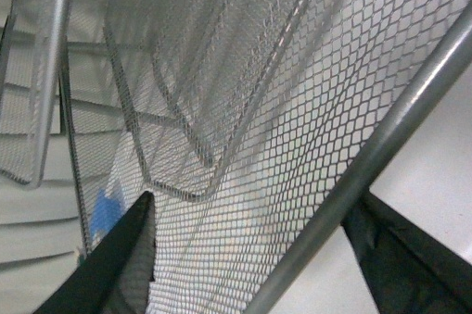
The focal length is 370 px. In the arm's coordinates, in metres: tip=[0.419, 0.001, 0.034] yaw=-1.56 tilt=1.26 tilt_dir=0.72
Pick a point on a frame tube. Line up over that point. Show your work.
Frame tube: at (389, 135)
Spot straight below the gripper: (470, 204)
Error right in the picture ≈ 0.036 m, ignoring height (the point only appears left of the landing spot because of the viewpoint)
Error up in the picture ≈ 0.012 m
Picture right, in the arm's axes = (cos(yaw), sin(yaw)) = (cos(-1.56), sin(-1.56)) = (0.011, -1.000)
Picture up, in the arm's axes = (-sin(yaw), cos(yaw)) = (1.000, 0.011)
Move = error right × picture right + error up × picture up = 0.036 × (0.011, -1.000) + 0.012 × (1.000, 0.011) = (0.012, -0.036) m
New position = tip + move = (0.419, 0.001) + (0.012, -0.036) = (0.431, -0.035) m
Distance to move = √(0.012² + (-0.036)²) = 0.038 m
Lined up already (within 0.02 m)? 0.038 ≥ 0.02, so no
